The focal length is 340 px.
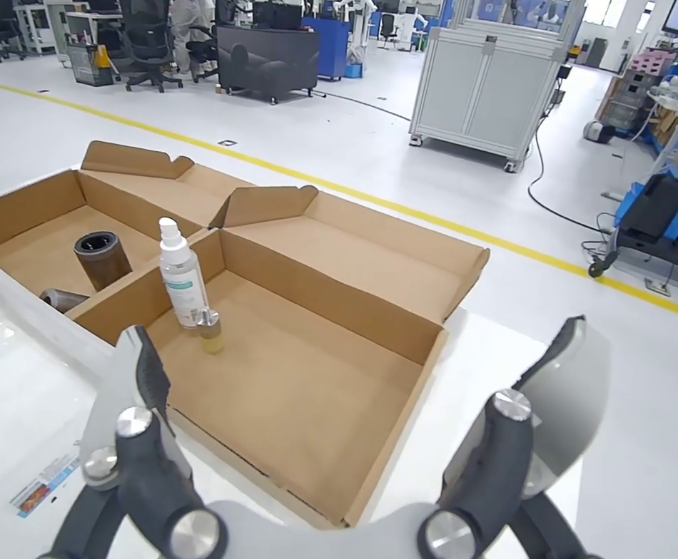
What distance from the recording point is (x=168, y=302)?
1.374ft

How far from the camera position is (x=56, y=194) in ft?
1.786

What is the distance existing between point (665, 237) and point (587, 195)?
79.0cm

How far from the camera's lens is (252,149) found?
7.615 ft

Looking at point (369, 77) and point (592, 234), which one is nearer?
point (592, 234)

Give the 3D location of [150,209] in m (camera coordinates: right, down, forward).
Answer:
(-0.281, -0.103, 0.502)

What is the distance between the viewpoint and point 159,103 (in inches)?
117.73

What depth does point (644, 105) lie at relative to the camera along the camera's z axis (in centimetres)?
327.3

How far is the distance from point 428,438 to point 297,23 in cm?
354.7

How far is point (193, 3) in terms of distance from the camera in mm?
3333

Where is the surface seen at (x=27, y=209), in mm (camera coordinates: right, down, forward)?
(-489, -111, 513)

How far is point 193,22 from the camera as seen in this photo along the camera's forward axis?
343.8 cm

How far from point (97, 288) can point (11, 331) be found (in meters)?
0.106

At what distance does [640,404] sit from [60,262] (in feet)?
5.059

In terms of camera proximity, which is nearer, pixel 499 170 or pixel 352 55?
pixel 499 170

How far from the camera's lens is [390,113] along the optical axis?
10.512ft

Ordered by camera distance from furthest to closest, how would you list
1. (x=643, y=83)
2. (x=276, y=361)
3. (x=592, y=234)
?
(x=643, y=83) → (x=592, y=234) → (x=276, y=361)

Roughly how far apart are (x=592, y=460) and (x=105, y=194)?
130.2cm

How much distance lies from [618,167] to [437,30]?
1.935 m

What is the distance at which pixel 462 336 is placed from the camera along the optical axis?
0.437m

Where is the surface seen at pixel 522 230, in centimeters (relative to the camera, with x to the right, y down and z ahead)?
(95.9, -25.9, 178.2)

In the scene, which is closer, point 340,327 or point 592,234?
point 340,327

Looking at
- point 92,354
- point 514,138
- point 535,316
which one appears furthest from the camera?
point 514,138
